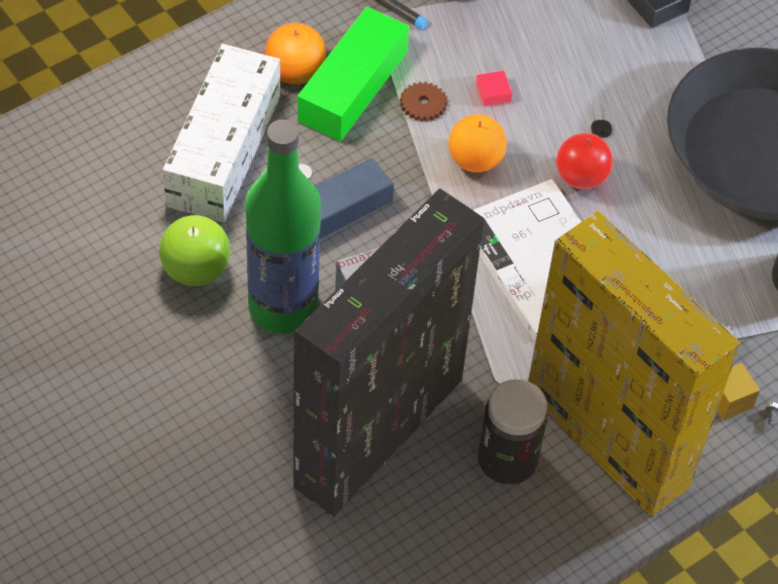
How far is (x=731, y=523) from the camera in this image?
2.910 meters

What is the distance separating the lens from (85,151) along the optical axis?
2.299 metres

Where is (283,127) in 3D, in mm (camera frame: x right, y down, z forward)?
(-102, -158, 1948)

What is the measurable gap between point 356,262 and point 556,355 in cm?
24.8

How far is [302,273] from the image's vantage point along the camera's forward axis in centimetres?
209.1

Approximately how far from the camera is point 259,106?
2.261 meters

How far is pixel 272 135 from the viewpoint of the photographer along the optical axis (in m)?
1.942

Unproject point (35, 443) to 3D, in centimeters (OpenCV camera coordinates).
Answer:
(-36.5, 15.6, 208.7)

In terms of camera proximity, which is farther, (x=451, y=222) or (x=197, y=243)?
(x=197, y=243)

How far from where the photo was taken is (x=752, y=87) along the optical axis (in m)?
2.383

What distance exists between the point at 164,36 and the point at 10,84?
97.2cm

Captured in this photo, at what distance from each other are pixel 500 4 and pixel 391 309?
0.717 metres

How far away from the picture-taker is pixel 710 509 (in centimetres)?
207.7

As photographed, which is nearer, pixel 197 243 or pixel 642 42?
pixel 197 243

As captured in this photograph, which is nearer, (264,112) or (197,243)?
(197,243)

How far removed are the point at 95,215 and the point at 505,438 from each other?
21.88 inches

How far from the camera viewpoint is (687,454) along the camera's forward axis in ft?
6.534
